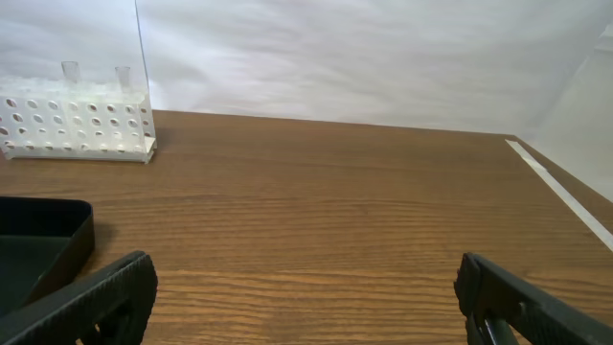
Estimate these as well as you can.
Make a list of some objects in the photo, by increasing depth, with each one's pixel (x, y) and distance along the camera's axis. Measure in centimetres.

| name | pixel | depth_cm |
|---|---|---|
| black plastic bin | [45, 243] | 30.2 |
| white test tube rack | [72, 118] | 39.9 |

